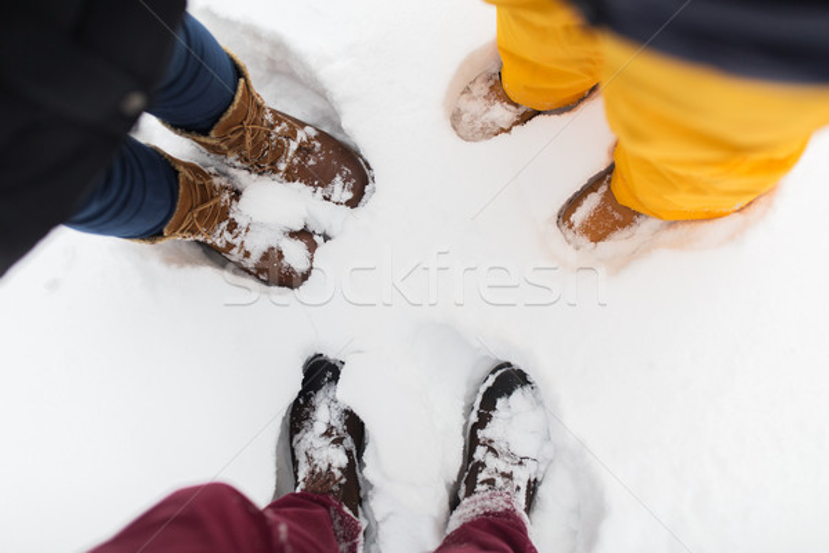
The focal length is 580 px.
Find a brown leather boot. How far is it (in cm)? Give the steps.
Pixel: (283, 147)
Edges: (170, 127), (366, 187)
Size in the image = √((366 − 170)² + (187 − 127)²) = 205 px
Actual size ≈ 27.0 cm
Distance from the camera = focal length × actual size ÷ size in the image = 580 × 27.0 ÷ 205 = 76.4 cm
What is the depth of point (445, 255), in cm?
79.6
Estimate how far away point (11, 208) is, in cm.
37.0
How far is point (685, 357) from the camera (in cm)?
73.4
